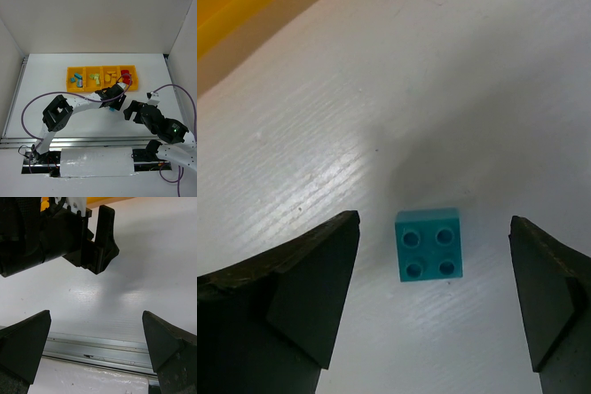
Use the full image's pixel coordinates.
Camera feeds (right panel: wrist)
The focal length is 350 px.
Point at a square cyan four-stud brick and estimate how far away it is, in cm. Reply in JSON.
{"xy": [428, 248], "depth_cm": 16.9}
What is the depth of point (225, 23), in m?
0.145
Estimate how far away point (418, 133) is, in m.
0.178
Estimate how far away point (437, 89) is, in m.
0.175
